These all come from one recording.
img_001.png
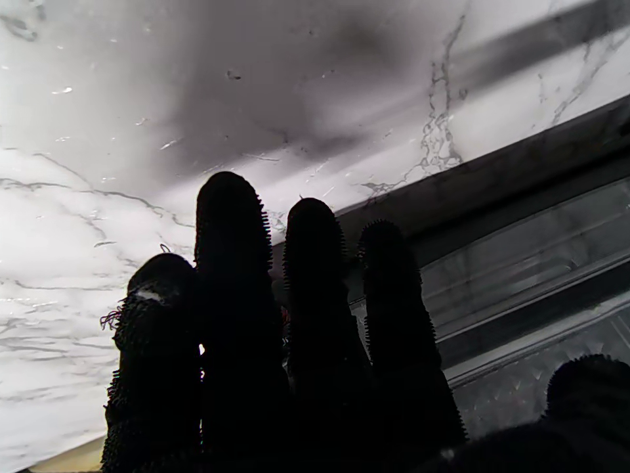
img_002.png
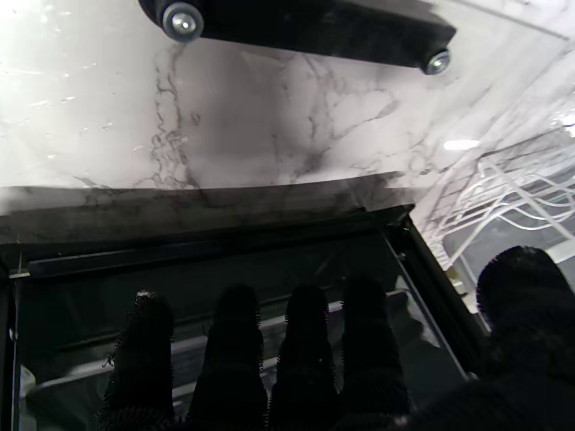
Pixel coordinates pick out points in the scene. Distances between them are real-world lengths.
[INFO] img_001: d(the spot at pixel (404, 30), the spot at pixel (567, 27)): 8.2cm
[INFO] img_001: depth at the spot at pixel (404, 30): 12.7cm
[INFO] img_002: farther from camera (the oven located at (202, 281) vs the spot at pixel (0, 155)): The oven located at (202, 281)
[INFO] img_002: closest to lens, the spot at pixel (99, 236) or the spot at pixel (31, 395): The spot at pixel (31, 395)
